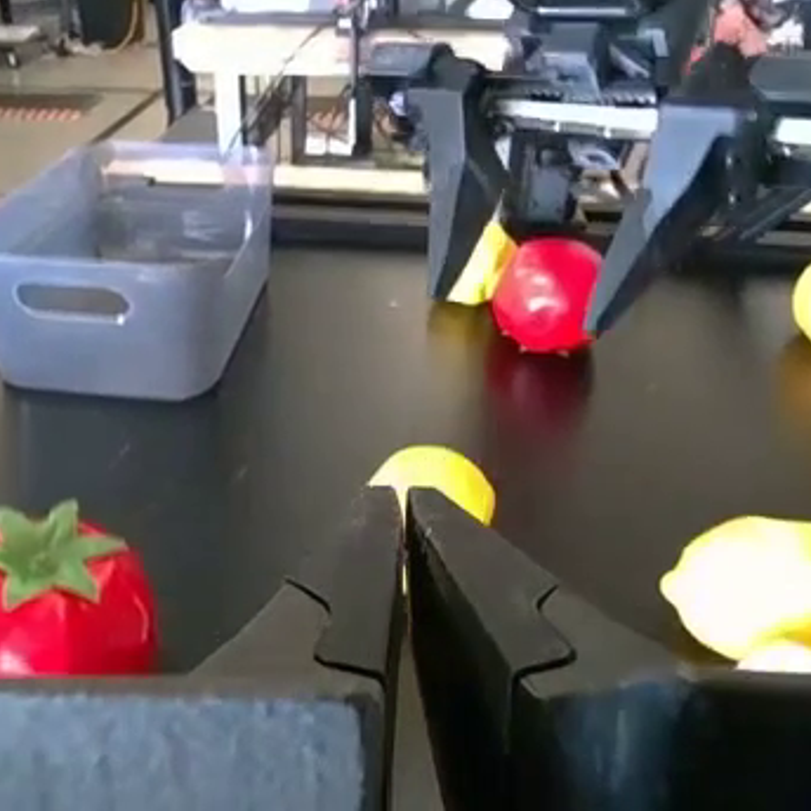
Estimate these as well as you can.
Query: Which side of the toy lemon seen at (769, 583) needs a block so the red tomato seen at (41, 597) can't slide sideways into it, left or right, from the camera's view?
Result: left
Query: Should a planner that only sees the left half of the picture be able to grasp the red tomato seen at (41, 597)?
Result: yes
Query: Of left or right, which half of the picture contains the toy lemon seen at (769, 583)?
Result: right
